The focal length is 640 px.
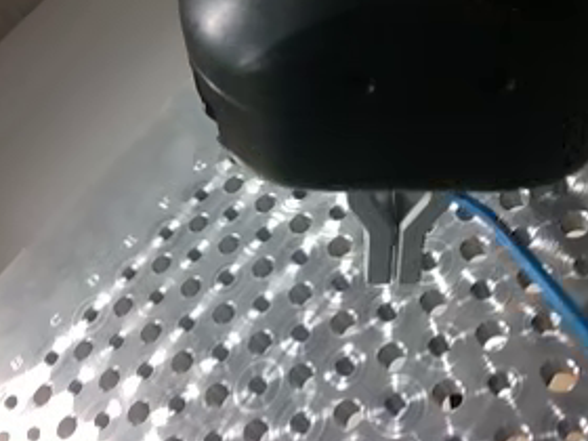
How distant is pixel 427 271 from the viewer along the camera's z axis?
186mm

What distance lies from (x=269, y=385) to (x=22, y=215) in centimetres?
152.0

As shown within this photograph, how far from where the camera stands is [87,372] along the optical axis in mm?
224

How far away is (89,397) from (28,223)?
1.43 metres

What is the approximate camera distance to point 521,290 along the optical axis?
0.17 meters

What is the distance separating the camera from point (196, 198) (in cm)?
25.2

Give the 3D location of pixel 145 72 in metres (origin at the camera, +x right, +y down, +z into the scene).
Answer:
(-0.377, -0.379, 1.696)

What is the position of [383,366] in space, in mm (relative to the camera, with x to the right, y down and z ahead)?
(25, 41, 176)

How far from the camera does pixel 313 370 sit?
185 millimetres

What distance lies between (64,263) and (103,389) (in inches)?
2.65

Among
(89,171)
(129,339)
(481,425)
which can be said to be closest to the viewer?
(481,425)

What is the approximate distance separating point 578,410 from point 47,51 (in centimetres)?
211.8

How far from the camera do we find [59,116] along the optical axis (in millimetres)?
1761

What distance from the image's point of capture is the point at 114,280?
0.24 meters

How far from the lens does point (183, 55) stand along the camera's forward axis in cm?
165.5

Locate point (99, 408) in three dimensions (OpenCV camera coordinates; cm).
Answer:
(-6.3, 6.2, 21.3)

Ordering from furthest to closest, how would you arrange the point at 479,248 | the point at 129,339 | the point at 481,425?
the point at 129,339, the point at 479,248, the point at 481,425

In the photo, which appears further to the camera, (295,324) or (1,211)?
(1,211)

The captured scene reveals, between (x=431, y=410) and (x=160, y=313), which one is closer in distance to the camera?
(x=431, y=410)

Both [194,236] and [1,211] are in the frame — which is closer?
[194,236]

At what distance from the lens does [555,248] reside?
0.565 feet

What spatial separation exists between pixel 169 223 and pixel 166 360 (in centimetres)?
5.9

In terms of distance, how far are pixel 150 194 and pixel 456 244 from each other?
0.437 feet
